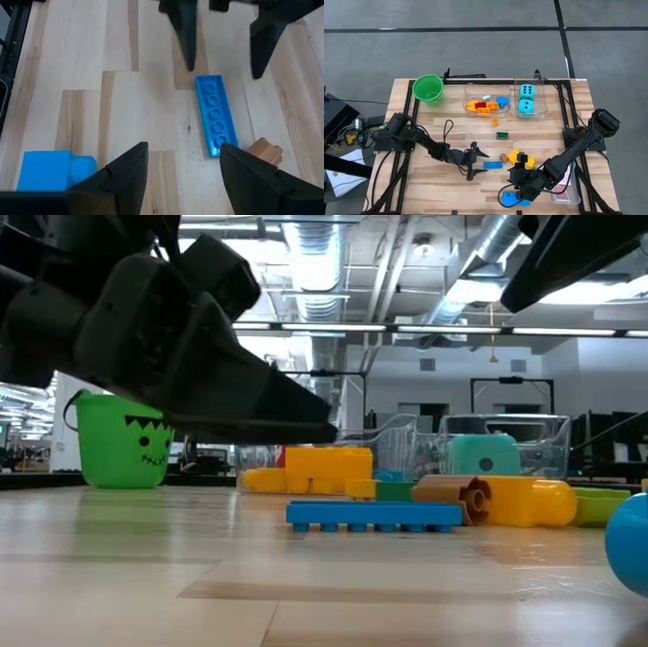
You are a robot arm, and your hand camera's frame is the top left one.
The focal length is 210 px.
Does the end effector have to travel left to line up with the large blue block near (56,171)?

yes

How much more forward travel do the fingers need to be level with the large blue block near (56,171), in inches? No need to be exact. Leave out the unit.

2

